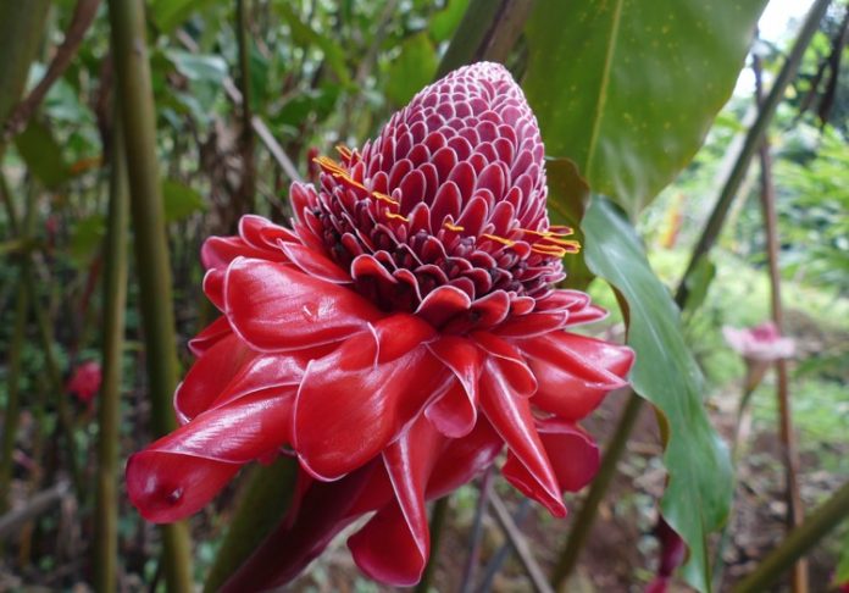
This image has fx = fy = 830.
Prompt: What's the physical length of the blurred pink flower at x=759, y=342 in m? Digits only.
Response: 0.12

